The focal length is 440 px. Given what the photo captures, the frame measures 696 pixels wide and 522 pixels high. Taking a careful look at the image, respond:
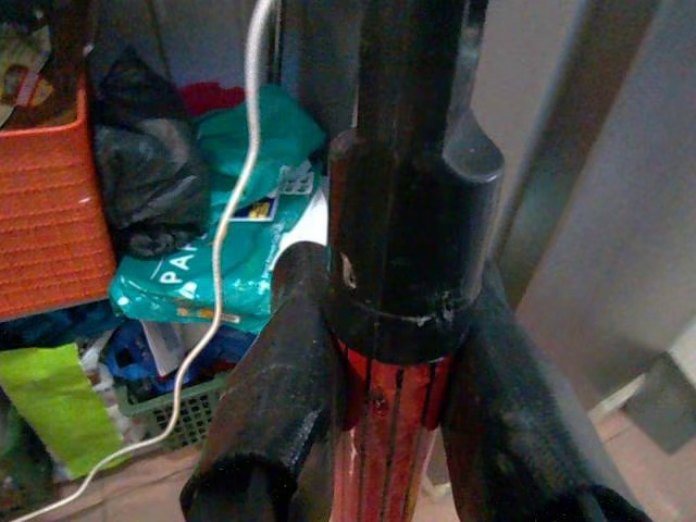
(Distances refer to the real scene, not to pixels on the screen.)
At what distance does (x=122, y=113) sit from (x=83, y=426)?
0.469 m

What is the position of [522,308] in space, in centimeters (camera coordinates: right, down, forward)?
(17.5, 4.8, 45.6)

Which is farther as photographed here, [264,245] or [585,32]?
[264,245]

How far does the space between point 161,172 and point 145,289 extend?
12.7cm

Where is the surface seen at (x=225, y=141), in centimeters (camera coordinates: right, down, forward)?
(-16.8, -15.9, 57.9)

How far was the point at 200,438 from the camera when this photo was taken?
75.5cm

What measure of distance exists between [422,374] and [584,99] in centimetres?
33.5

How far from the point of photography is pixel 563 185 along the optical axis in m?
0.363

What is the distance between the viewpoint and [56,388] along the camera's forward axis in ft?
1.896

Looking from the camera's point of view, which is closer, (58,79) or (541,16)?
(541,16)

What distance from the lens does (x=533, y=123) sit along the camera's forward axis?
0.368 metres

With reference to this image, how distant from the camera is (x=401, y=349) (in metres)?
0.064

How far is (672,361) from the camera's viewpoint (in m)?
0.929

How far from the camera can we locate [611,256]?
0.482m

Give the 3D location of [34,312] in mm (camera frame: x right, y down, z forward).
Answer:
(-347, 55, 475)

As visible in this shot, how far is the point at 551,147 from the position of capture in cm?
36.1

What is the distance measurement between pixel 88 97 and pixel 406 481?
47.3 centimetres

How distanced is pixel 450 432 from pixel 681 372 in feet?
3.594

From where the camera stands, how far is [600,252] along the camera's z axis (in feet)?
1.526

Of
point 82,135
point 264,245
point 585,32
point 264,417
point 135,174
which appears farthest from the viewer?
point 264,245

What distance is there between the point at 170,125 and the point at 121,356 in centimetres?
34.9

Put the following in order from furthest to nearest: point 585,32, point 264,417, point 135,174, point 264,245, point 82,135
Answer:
1. point 264,245
2. point 135,174
3. point 82,135
4. point 585,32
5. point 264,417

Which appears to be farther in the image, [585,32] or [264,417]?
[585,32]
